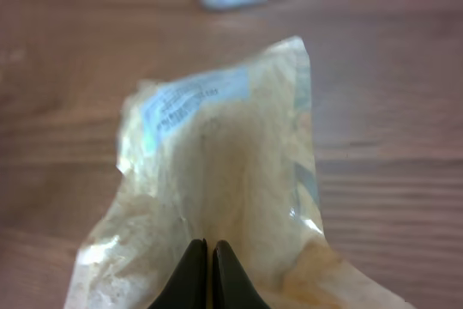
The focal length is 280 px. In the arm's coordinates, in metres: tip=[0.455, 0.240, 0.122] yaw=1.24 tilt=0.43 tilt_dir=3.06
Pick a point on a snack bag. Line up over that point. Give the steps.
Snack bag: at (217, 166)
Going straight down, the gripper lands at: (228, 196)
Gap right in the picture: about -0.009 m
Gap up in the picture: about 0.024 m
Picture right, in the arm's axes = (cos(yaw), sin(yaw)) = (cos(1.24), sin(1.24)) = (0.325, 0.946)
Picture up, in the arm's axes = (-sin(yaw), cos(yaw)) = (-0.946, 0.325)
Move = gap right * picture right + gap up * picture up = -0.009 * (0.325, 0.946) + 0.024 * (-0.946, 0.325) = (-0.026, -0.001) m
New position = tip + move = (0.455, 0.240) + (-0.026, -0.001) = (0.429, 0.239) m
Distance to move = sqrt((-0.026)^2 + (-0.001)^2) = 0.026 m
Lined up to begin with (within 0.02 m)? 0.026 >= 0.02, so no
